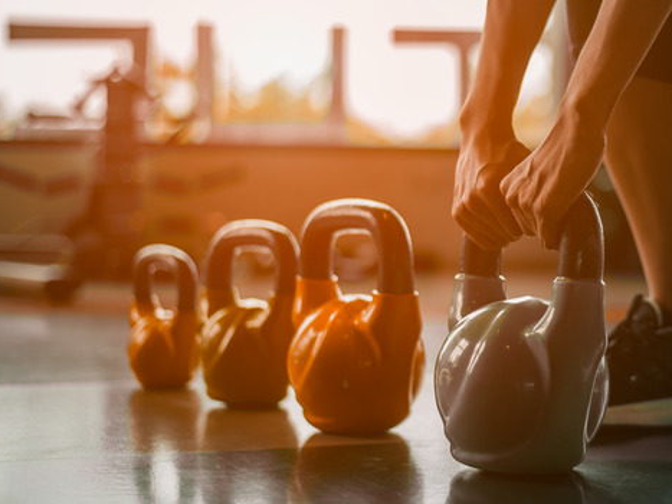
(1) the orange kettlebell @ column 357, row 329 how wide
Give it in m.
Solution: To fit around the orange kettlebell @ column 357, row 329, the fingers should spread 0.14 m.
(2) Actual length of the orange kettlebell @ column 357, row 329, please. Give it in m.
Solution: End to end, the orange kettlebell @ column 357, row 329 spans about 0.27 m.
